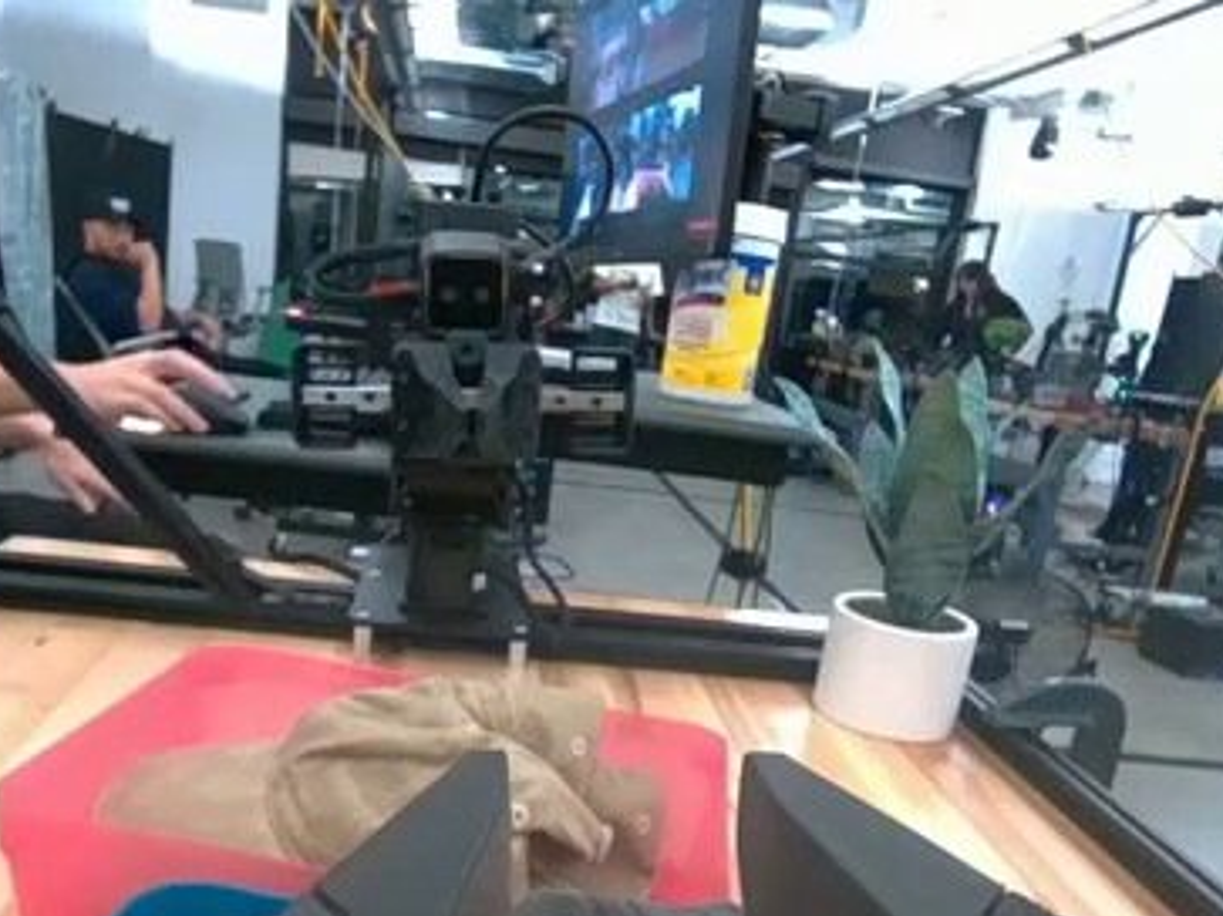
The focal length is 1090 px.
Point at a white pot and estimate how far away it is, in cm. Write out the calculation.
Pixel: (891, 668)
Opposite edges: (822, 653), (964, 684)
Size in pixels = √((964 − 822)² + (684 − 653)²) = 145 px
True size ≈ 9.1 cm
Distance = focal length × true size ÷ size in pixels = 1090 × 9.1 ÷ 145 = 68.4 cm
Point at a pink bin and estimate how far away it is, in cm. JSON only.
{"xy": [230, 695], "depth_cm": 53.4}
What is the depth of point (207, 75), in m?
4.831
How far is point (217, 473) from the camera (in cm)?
107.2
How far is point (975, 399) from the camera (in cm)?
63.2
